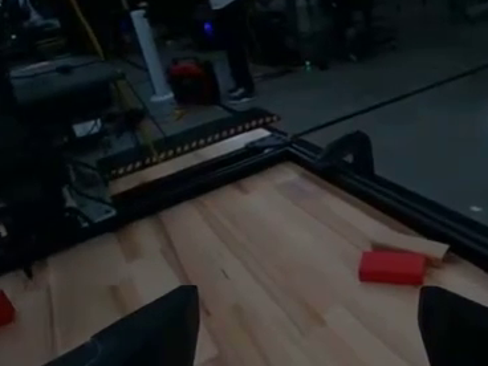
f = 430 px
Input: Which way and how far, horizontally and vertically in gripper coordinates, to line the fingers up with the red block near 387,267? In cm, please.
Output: 10.2 cm to the right; 12.6 cm down
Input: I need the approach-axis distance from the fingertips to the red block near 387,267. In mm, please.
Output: 283 mm
